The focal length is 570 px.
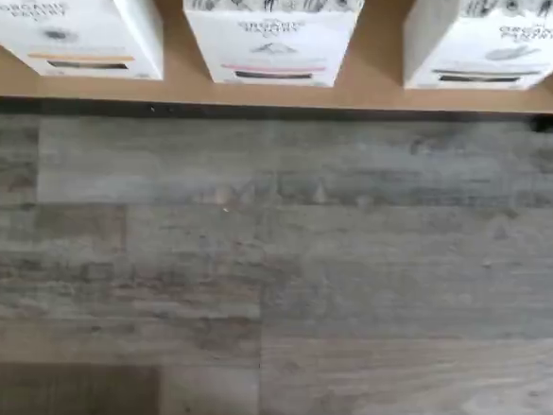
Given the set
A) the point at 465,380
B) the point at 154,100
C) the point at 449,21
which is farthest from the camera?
the point at 465,380

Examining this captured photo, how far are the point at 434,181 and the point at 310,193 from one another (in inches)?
5.44

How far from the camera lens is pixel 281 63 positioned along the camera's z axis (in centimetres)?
49.2

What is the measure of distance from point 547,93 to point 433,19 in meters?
0.19

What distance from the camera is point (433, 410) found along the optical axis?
610mm

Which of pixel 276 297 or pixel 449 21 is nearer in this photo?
pixel 449 21

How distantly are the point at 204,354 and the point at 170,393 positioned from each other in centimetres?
5.4

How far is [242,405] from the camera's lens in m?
0.61

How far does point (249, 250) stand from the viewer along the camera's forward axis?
2.051 feet

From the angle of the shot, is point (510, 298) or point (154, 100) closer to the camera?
point (154, 100)

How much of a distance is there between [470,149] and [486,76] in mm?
134

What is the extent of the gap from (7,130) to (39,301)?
191mm

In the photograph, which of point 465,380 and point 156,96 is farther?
point 465,380

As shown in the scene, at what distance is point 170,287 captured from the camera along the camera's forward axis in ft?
2.04

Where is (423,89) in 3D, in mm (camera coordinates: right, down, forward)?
(146, -117, 568)

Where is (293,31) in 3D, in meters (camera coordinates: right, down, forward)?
(0.012, -0.129, 0.420)

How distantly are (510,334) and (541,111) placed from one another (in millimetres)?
238

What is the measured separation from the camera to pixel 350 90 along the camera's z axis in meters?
0.57

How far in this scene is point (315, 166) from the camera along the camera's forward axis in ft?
2.08

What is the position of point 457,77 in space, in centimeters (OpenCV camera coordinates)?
(16.6, -11.8, 52.5)

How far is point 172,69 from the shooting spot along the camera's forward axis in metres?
0.57

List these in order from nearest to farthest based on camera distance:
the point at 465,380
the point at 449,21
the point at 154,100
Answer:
the point at 449,21
the point at 154,100
the point at 465,380

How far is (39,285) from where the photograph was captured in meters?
0.62
